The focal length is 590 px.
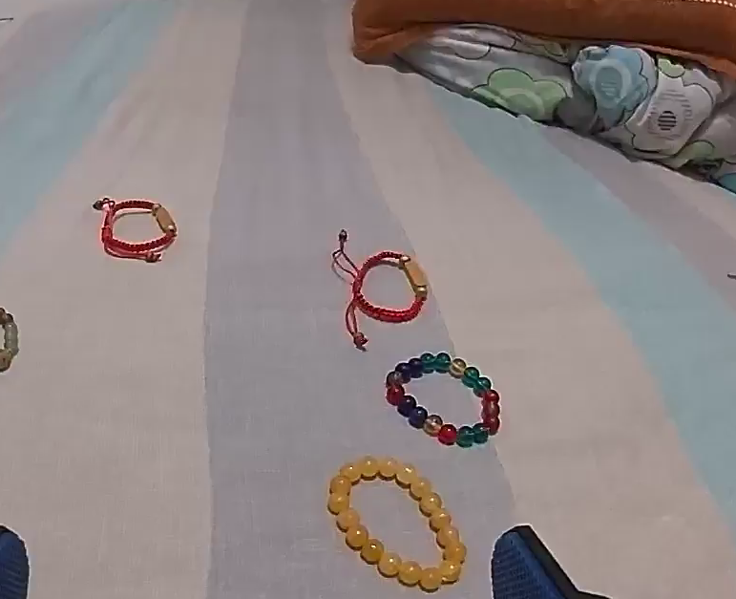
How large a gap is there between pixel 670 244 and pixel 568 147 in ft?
0.90

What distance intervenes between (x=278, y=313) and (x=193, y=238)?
103mm

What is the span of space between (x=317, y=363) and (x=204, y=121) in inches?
16.32

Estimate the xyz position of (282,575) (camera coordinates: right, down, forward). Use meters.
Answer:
(-0.033, 0.115, 0.224)

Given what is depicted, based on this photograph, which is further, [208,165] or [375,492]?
[208,165]

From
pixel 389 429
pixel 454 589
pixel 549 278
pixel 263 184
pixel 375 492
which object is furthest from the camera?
pixel 263 184

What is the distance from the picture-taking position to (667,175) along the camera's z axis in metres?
0.79

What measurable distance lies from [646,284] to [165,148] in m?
0.47

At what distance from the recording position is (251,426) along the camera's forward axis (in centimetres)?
28.4

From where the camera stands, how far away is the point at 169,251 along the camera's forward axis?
0.39 m

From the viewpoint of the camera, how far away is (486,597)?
0.23 meters

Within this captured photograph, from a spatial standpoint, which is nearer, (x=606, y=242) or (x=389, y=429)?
(x=389, y=429)

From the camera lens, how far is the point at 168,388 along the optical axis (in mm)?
293

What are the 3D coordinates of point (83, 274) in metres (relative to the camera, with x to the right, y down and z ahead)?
(-0.185, -0.020, 0.354)

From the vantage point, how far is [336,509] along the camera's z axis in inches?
10.02

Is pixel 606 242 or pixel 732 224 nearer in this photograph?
pixel 606 242

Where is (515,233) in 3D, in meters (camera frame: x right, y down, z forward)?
(0.131, -0.059, 0.506)

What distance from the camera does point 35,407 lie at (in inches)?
10.34

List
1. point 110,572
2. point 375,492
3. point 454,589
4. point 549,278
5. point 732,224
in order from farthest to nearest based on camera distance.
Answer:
point 732,224
point 549,278
point 375,492
point 454,589
point 110,572

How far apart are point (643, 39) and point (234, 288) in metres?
0.73

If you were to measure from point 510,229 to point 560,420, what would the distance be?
224 mm

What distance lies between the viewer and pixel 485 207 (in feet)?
1.78

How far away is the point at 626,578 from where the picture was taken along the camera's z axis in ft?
0.82
